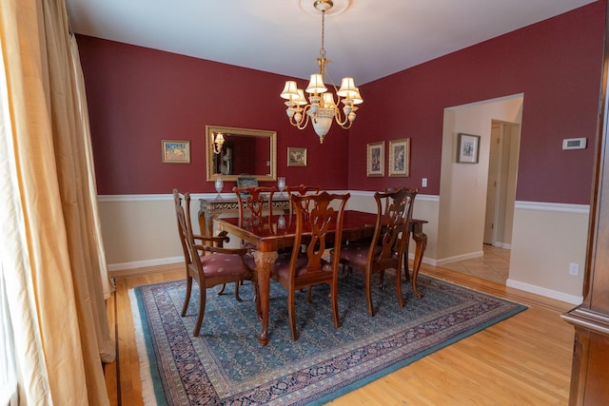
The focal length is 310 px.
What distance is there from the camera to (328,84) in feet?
16.6

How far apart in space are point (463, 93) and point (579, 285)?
2348 mm

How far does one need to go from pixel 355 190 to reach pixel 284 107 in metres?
1.85

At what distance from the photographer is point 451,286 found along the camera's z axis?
327 centimetres

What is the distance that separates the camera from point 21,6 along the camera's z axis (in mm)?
982

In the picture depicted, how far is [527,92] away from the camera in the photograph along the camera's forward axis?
10.3ft

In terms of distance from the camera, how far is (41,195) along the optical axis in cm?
103

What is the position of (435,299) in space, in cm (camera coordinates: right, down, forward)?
(124, 92, 290)

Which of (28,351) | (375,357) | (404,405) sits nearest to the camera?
(28,351)

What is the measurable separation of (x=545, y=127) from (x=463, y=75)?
1.13 metres

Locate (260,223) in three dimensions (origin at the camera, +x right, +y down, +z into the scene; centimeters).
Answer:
(-39, 18, 266)

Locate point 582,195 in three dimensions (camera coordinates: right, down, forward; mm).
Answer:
(2543, -70, 2787)

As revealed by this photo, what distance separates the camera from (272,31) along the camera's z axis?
3254 mm

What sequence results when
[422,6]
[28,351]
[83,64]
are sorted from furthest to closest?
[83,64], [422,6], [28,351]

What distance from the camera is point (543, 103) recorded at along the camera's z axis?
3.03 m

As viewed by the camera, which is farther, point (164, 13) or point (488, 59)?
point (488, 59)

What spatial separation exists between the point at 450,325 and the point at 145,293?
2.76m

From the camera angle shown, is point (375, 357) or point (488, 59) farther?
point (488, 59)

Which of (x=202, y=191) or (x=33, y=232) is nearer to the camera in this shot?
(x=33, y=232)

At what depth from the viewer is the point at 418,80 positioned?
4.21m

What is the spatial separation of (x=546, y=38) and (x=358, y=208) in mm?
3196

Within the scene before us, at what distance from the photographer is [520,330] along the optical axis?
2.35 metres

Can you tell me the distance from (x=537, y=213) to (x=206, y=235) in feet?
12.4
